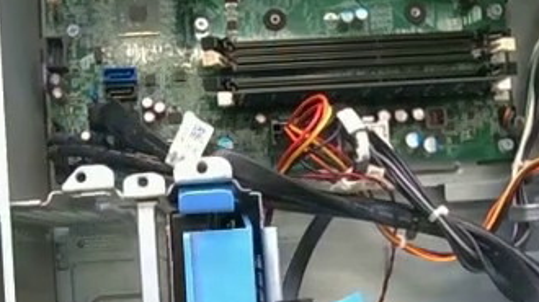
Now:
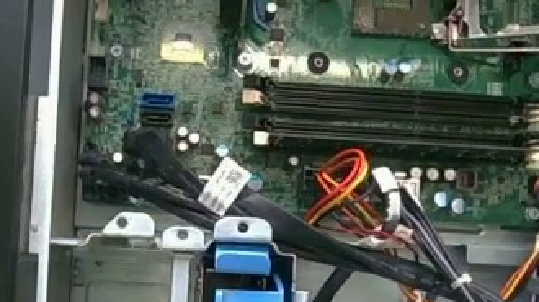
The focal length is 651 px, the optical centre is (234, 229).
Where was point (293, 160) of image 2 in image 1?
[260, 118]
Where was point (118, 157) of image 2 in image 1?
[86, 135]
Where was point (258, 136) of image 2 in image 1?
[222, 97]
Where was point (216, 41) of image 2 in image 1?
[171, 10]
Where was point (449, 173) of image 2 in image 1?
[418, 113]
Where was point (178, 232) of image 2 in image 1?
[138, 180]
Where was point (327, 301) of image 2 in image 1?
[309, 250]
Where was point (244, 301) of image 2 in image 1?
[212, 240]
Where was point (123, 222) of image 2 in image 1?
[82, 177]
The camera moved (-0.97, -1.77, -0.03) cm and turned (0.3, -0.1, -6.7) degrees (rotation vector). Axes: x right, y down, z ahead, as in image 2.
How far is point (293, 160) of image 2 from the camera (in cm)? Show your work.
Match in image 1: (260, 118)
Lens distortion: small
Corrected for the turn = (260, 118) rotated by (-0.3, 0.1, 6.7) degrees = (274, 125)
Shift in y = 125 - 160 = -35 px
Pixels from centre = 125 - 229 = -104 px
Depth = (focal length × move down - pixels from centre × move ahead) / shift = (651 × (-1.77) - (-104) × (-0.03)) / (-35) = (-1152.27 - 3.12) / (-35) = -1155.39 / (-35) = 33.0 cm
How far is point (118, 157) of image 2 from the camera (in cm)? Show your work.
Match in image 1: (86, 135)
Lens distortion: small
Corrected for the turn = (86, 135) rotated by (-0.3, 0.1, 6.7) degrees = (99, 122)
Shift in y = 122 - 157 = -35 px
Pixels from centre = 122 - 229 = -107 px
Depth = (focal length × move down - pixels from centre × move ahead) / shift = (651 × (-1.77) - (-107) × (-0.03)) / (-35) = (-1152.27 - 3.21) / (-35) = -1155.48 / (-35) = 33.0 cm
